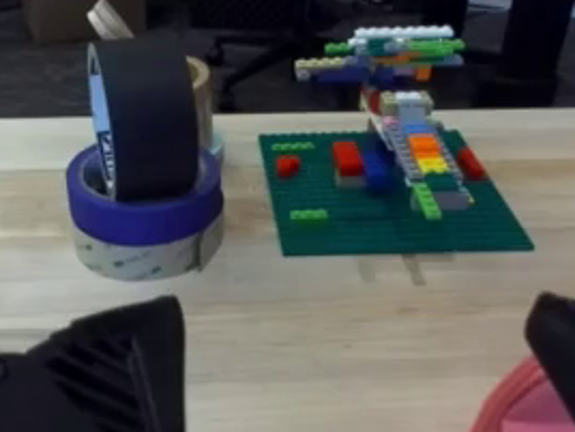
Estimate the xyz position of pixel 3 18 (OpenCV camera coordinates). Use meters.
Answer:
(-1.257, -0.876, 3.379)

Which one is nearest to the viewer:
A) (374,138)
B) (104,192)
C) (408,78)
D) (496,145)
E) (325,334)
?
(325,334)

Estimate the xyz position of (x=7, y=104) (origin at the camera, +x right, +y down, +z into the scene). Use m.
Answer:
(-0.981, -0.394, 2.663)

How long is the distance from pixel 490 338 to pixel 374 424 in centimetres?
9.7

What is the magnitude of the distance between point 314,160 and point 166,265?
0.173 m

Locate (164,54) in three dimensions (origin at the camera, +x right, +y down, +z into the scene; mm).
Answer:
(-68, -88, 430)

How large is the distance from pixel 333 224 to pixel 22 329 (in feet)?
0.705

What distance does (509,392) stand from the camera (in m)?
0.335

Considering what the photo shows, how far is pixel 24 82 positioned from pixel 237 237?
2542mm

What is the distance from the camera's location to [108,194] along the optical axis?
0.478m

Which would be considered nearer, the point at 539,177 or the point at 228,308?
the point at 228,308

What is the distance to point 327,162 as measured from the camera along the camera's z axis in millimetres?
598

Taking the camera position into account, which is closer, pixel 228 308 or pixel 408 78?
pixel 228 308

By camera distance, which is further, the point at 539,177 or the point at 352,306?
the point at 539,177

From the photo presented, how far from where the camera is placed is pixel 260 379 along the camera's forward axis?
40.9cm

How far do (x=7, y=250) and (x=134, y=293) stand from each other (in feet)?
0.315

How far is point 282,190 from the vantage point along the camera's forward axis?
1.842 ft

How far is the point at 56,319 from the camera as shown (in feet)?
1.428

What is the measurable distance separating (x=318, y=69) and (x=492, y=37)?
272.4 centimetres

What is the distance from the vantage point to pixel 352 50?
555mm

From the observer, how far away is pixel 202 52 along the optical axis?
3029 mm

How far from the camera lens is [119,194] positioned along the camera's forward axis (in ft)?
1.441

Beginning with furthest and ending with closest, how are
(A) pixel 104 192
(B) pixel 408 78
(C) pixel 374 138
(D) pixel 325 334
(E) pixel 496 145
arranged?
(E) pixel 496 145
(C) pixel 374 138
(B) pixel 408 78
(A) pixel 104 192
(D) pixel 325 334
